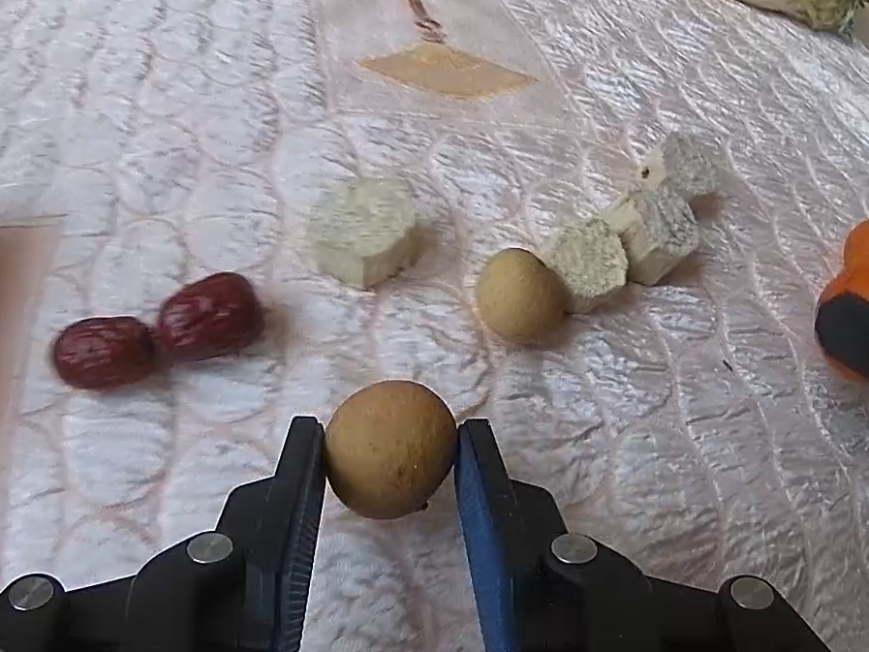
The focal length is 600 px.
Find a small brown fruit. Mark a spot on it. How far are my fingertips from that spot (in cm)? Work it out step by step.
Where the fingertips would meet: pixel (385, 452), depth ≈ 13.1 cm
Small brown fruit: pixel (391, 440), depth ≈ 10.7 cm
Forward = object depth - fingertip depth = 10.7 - 13.1 = -2.4 cm
Right of the fingertips ≈ 0.1 cm
Down from the fingertips ≈ -0.9 cm
Total distance = sqrt(forward^2 + right^2 + down^2) = sqrt((-2.4)^2 + 0.1^2 + (-0.9)^2) = 2.6 cm
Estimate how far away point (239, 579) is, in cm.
7.5
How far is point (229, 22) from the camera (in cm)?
25.2
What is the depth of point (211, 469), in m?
0.134
